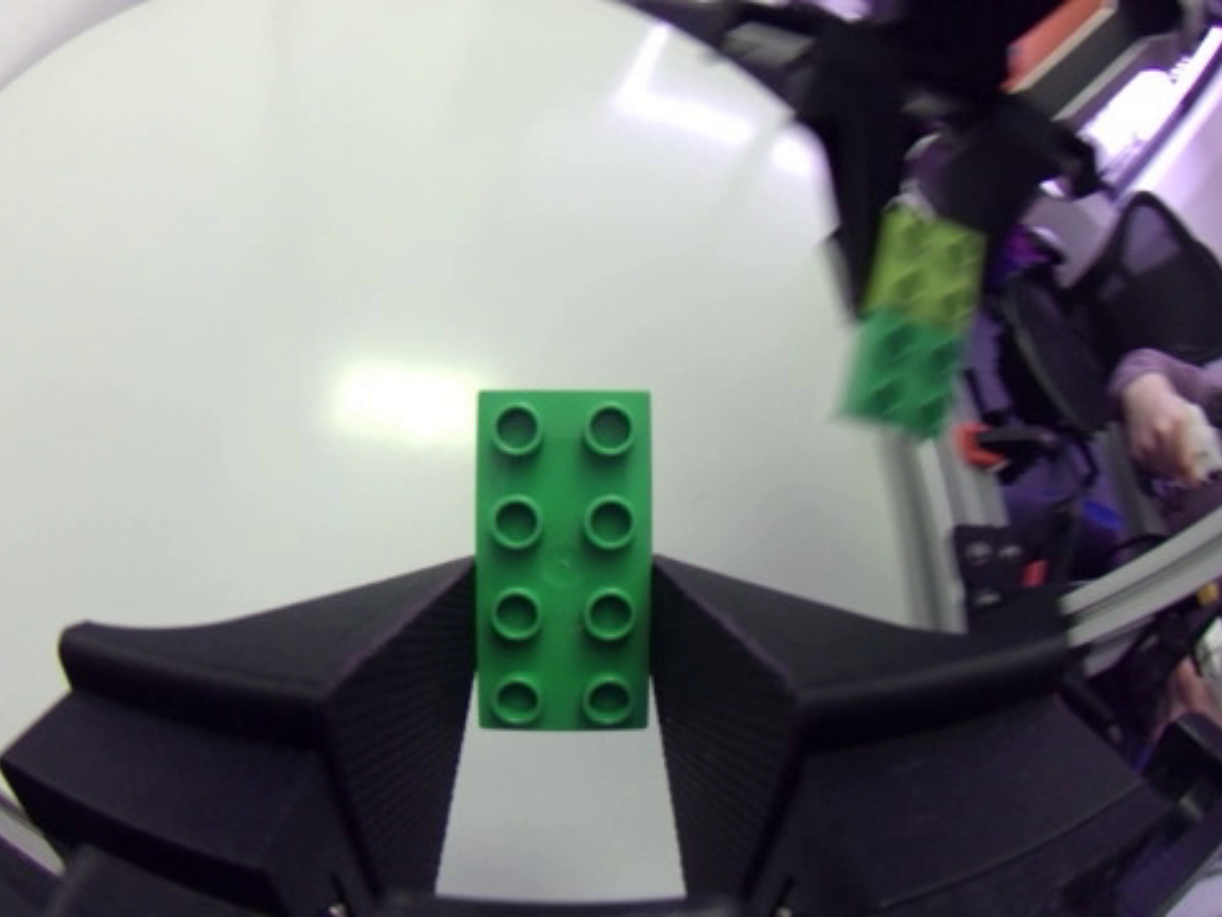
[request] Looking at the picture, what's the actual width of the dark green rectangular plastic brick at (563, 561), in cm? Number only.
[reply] 3.1
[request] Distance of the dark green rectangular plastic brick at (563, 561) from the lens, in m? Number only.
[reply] 0.098
